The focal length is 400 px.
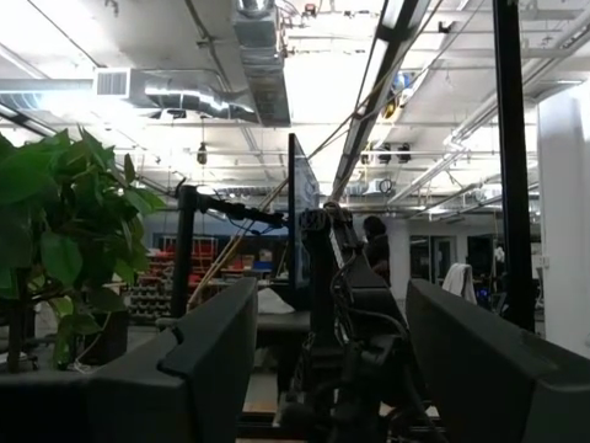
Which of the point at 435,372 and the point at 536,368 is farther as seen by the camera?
the point at 435,372

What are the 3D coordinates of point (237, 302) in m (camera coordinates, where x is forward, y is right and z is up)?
(0.088, -0.013, -0.018)

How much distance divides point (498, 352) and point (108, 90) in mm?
3545

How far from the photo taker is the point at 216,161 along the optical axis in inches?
185.41

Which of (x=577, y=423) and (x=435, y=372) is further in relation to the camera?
(x=435, y=372)

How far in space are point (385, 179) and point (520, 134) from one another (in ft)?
13.602

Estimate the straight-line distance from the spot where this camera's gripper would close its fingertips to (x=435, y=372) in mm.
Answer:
34

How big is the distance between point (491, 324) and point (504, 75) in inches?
28.03

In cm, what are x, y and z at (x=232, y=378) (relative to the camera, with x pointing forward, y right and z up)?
(7.9, -1.2, -3.1)

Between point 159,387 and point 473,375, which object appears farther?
point 473,375

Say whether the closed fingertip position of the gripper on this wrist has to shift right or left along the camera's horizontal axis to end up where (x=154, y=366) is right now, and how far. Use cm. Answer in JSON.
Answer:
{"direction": "left", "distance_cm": 3.2}

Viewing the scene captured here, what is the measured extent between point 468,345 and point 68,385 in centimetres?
6.5

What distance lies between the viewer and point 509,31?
0.671m

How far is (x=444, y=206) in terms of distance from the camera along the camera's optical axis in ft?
15.268

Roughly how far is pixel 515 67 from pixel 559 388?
747 mm

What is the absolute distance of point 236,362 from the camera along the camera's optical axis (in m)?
0.081

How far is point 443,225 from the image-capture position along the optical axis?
179.96 inches

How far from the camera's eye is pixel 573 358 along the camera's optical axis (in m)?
0.063

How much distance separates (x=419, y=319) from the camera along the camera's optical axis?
0.094m

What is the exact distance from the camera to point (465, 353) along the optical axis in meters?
0.075

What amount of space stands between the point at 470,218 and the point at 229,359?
193.99 inches

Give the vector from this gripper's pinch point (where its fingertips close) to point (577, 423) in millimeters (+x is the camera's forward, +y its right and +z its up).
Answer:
(-61, 24, -7)

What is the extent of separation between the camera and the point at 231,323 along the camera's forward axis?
0.078 metres

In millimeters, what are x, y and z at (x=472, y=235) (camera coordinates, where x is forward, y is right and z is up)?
(4515, 2021, -159)
